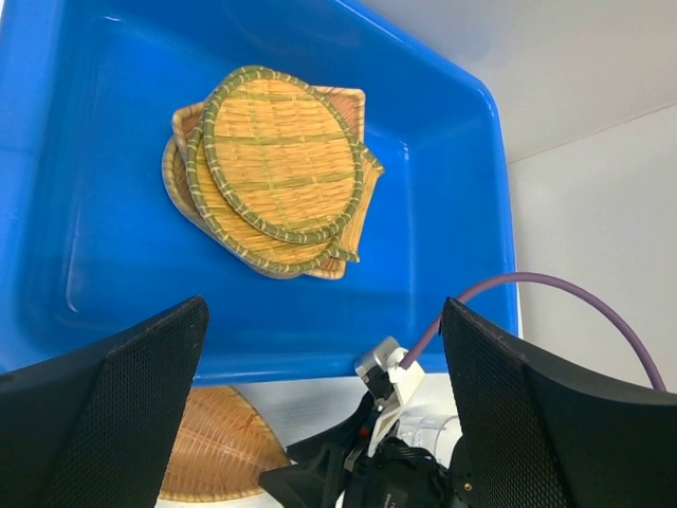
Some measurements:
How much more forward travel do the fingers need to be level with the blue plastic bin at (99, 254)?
14.9 centimetres
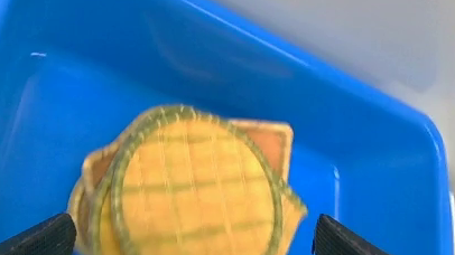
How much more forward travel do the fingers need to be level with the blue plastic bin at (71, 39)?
27.3 centimetres
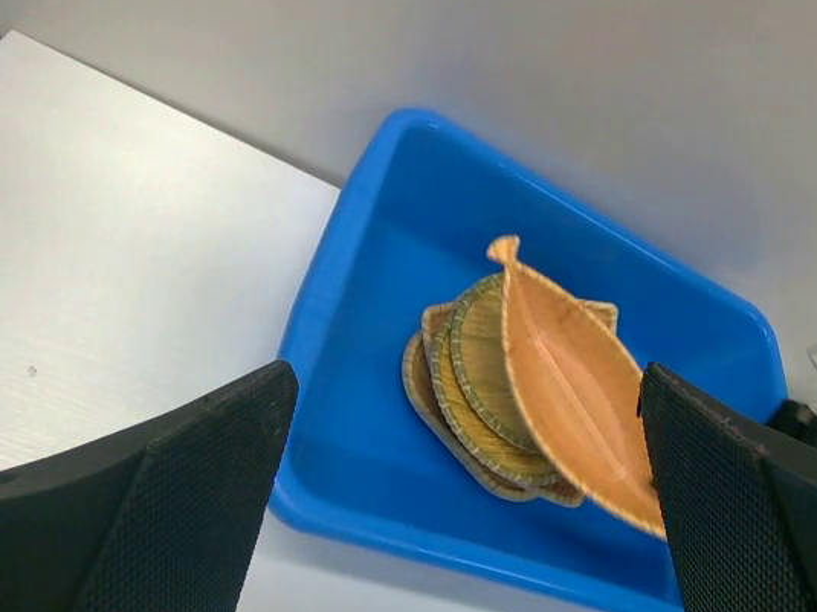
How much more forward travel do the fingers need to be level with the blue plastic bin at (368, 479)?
12.8 centimetres
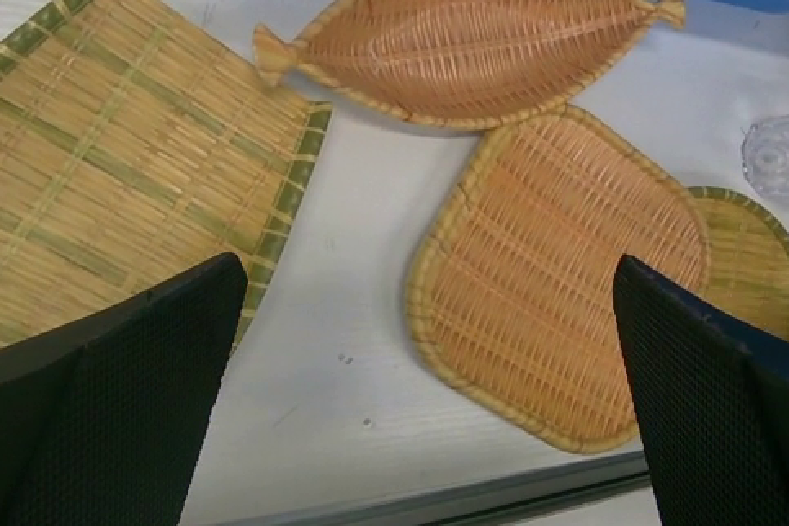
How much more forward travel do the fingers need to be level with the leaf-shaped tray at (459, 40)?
25.0 centimetres
